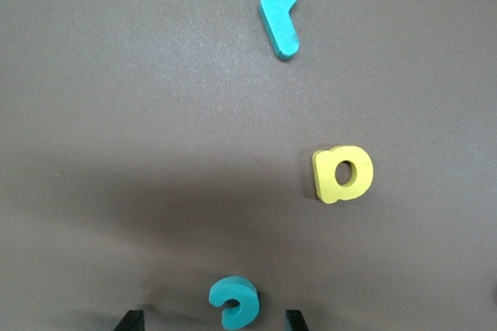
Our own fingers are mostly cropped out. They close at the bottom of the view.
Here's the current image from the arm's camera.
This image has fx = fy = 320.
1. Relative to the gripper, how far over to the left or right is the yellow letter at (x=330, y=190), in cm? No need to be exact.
5cm to the right
